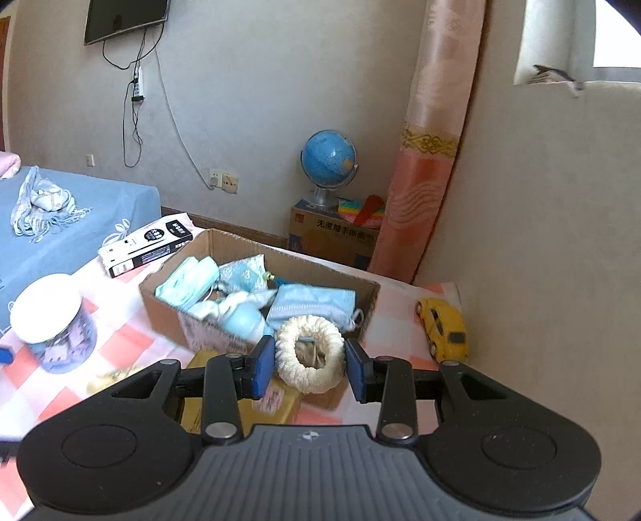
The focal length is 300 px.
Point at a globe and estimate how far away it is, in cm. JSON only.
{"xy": [328, 156], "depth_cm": 96.7}
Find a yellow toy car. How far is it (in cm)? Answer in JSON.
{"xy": [441, 319], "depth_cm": 34.4}
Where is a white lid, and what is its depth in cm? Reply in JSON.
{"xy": [56, 291], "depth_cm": 24.2}
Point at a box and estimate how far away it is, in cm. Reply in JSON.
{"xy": [159, 239], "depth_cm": 43.4}
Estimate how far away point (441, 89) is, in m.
0.572
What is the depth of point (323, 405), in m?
0.264
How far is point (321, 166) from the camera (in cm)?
99.1
